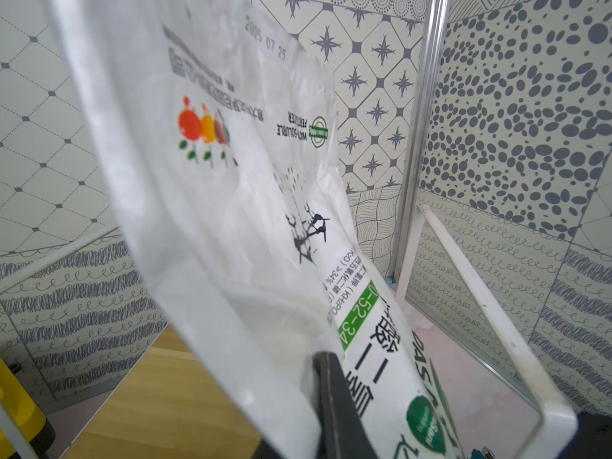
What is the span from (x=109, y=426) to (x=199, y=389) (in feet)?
0.238

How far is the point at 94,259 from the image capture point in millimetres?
430

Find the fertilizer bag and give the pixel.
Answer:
(228,178)

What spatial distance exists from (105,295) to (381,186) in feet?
2.016

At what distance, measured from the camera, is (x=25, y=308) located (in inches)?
16.28

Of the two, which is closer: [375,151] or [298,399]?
[298,399]

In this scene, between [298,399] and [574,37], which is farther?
[574,37]

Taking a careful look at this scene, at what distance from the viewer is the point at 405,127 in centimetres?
62.4

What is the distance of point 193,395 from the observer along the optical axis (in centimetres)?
25.5

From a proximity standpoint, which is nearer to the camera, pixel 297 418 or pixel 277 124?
pixel 297 418

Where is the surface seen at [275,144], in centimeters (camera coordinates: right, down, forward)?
(-1.8, -4.7, 15.0)

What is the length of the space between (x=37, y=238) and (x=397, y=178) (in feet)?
2.335

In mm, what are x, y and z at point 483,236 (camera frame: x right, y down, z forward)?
(381, 12, 541)

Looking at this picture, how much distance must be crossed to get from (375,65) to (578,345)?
609mm

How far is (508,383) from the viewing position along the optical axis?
48.5 cm

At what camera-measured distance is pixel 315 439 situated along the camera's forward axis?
65 millimetres

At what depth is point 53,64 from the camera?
0.331 m

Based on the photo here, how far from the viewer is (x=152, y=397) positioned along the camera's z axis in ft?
0.829
